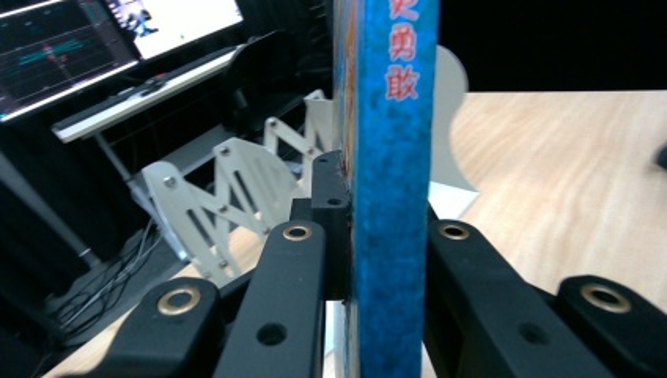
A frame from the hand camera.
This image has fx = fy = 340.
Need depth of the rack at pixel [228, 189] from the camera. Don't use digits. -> fourteen inches
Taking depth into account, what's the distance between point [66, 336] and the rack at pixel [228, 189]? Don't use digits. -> sixty-three inches
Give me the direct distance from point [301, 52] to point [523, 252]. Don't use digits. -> eighty inches
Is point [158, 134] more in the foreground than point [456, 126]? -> nope
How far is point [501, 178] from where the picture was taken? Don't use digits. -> sixteen inches
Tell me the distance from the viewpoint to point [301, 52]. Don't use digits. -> eighty-two inches
